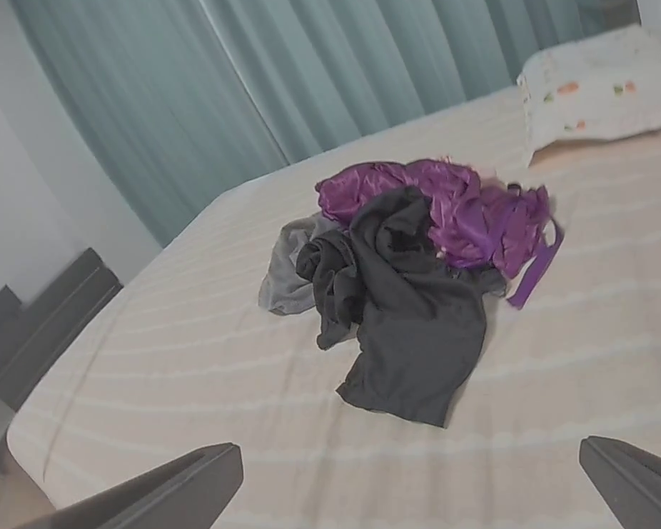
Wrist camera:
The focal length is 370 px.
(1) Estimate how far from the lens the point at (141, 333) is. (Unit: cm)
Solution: 93.7 centimeters.
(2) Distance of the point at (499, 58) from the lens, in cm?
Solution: 128.5 centimeters.
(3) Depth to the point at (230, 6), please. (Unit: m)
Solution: 1.562 meters.
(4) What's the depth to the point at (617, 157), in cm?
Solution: 48.9 centimeters.
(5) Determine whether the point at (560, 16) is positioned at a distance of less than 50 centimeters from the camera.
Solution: No.
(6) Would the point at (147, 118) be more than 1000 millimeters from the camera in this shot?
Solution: Yes.
